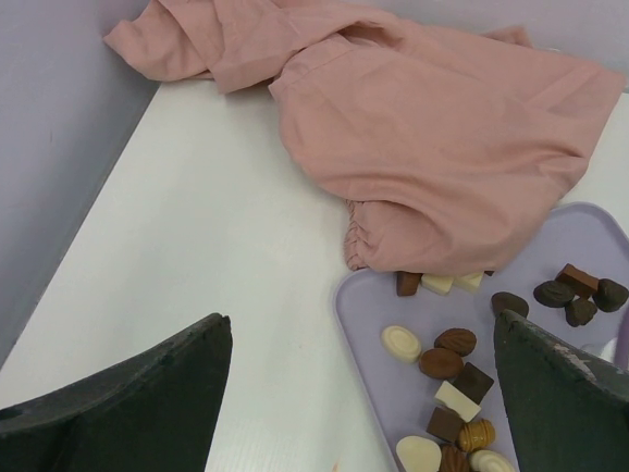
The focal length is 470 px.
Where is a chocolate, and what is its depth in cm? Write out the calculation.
Position in the image: (554, 294)
Edges: (533, 294), (575, 294)
Size in pixels = 575 - 533 = 42 px
Real size: about 3.7 cm
Depth = focal length * real size / size in pixels = 470 * 3.7 / 42 = 41.4 cm
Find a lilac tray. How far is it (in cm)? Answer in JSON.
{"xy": [582, 239], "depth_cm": 47.9}
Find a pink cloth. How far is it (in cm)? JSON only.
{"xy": [442, 120], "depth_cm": 47.5}
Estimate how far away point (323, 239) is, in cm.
45.7
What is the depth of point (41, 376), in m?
0.379
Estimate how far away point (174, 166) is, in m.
0.485
